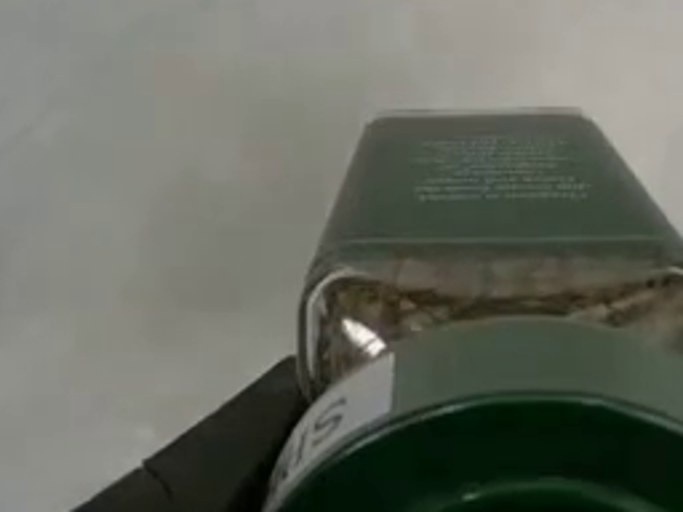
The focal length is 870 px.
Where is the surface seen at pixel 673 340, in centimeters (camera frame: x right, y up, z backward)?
(3.3, -0.8, -8.2)

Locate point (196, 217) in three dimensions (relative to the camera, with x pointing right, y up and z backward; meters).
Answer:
(-0.038, 0.011, -0.237)

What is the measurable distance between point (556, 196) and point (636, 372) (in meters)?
0.038

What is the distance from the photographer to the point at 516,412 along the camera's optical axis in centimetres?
6.3

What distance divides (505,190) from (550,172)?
1.1 centimetres

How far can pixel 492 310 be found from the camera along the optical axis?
83 millimetres

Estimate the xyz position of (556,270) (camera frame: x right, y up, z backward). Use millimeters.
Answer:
(21, -1, -84)

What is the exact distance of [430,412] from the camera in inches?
2.52

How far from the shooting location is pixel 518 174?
0.112 metres

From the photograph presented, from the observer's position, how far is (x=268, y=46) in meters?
0.232

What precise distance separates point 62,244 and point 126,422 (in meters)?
0.052

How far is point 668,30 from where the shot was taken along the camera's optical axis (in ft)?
0.773

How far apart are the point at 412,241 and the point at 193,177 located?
0.509ft

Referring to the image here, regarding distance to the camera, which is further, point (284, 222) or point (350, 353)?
point (284, 222)

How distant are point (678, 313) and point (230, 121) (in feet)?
0.555

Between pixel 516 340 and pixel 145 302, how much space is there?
0.596 ft

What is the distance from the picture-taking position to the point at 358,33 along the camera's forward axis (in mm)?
232

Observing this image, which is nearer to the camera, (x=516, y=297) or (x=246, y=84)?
(x=516, y=297)

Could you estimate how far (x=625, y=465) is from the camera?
6.2cm

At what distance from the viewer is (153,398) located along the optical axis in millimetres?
244
